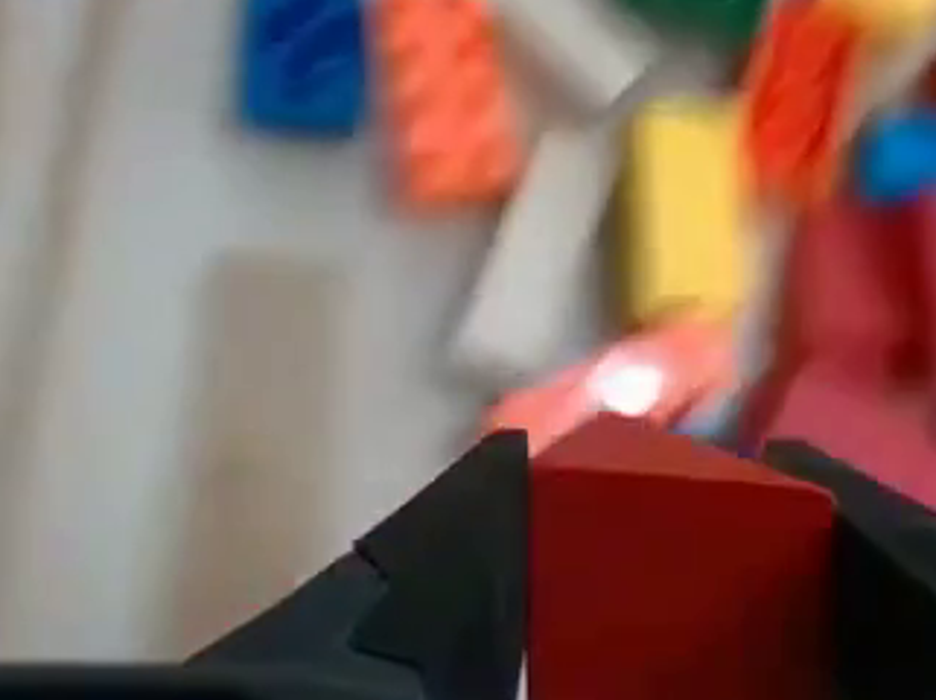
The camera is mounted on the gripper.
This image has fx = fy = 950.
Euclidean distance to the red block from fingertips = 2.2 cm
